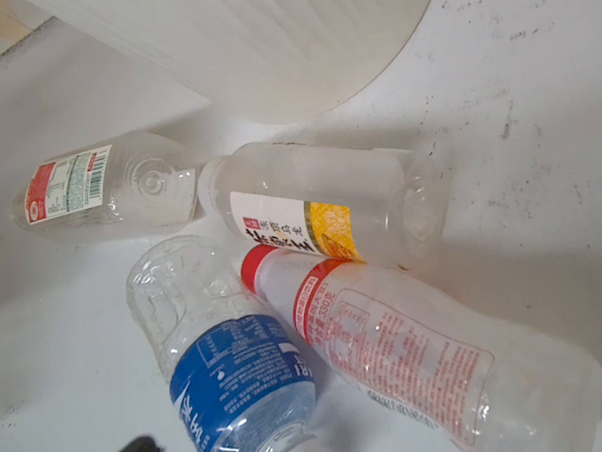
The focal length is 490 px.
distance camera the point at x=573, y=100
About 9.1 inches
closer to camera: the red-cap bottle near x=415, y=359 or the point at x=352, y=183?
The red-cap bottle near x=415, y=359
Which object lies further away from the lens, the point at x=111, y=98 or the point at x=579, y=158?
The point at x=111, y=98
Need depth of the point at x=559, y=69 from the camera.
About 9.5 inches
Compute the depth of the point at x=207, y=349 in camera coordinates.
About 10.3 inches
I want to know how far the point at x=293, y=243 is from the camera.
About 10.8 inches
